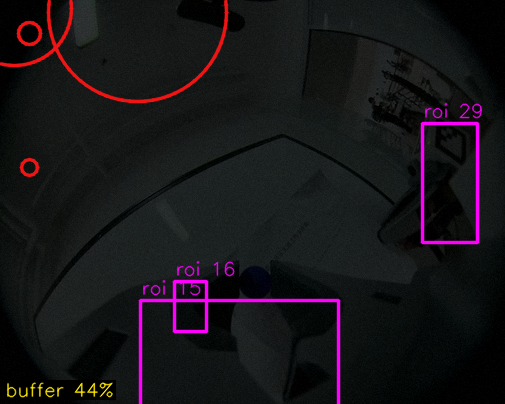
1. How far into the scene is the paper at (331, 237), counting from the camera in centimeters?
The paper at (331, 237) is at a depth of 15.3 cm.
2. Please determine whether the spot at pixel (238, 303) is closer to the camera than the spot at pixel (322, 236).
yes
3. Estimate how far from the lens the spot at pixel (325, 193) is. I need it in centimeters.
The spot at pixel (325, 193) has a depth from the camera of 20.8 cm.
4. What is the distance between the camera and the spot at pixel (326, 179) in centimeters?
The distance from the camera to the spot at pixel (326, 179) is 23.6 cm.
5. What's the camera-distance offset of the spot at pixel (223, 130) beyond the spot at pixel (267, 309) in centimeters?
Measured from the camera, the spot at pixel (223, 130) sits behind the spot at pixel (267, 309) by 97.4 cm.
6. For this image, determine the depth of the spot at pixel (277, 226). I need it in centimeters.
The spot at pixel (277, 226) lies at roughly 16.4 cm from the camera.
